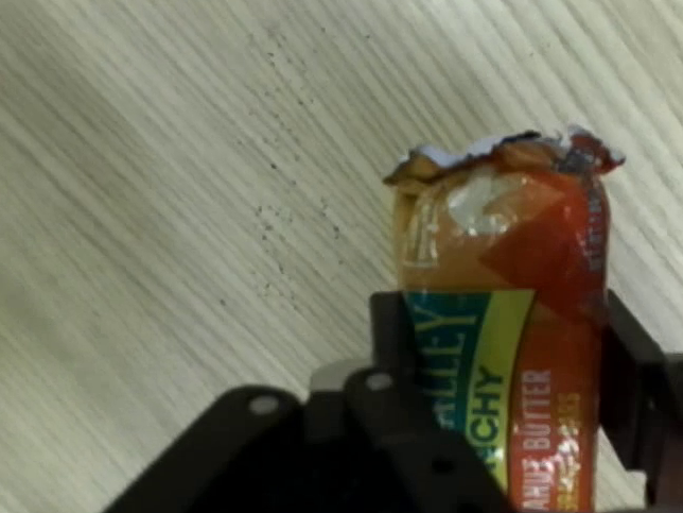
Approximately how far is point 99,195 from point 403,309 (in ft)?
0.41

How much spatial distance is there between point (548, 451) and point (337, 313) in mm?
105

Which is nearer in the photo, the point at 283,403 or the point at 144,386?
the point at 283,403

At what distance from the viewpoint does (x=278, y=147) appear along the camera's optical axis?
0.764ft

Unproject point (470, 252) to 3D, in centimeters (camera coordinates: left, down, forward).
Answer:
(-2.4, -0.1, 14.3)

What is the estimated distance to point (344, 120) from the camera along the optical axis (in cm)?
23.0

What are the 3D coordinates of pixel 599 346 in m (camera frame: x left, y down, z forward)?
(-0.050, 0.017, 0.149)

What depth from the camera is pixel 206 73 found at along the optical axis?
23.0 centimetres

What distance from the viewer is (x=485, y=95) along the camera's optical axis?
0.739 feet

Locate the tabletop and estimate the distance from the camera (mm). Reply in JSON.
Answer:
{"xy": [145, 150], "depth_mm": 236}

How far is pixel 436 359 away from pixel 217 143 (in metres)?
0.12

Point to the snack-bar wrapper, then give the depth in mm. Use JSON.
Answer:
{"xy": [506, 324], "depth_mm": 144}

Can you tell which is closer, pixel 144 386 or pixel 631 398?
pixel 631 398

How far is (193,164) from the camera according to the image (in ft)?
0.77

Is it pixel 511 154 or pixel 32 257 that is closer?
pixel 511 154

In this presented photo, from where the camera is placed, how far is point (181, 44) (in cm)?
22.8

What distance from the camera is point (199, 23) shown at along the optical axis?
0.23m

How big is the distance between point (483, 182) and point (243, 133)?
0.11 meters

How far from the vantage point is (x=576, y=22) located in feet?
0.72
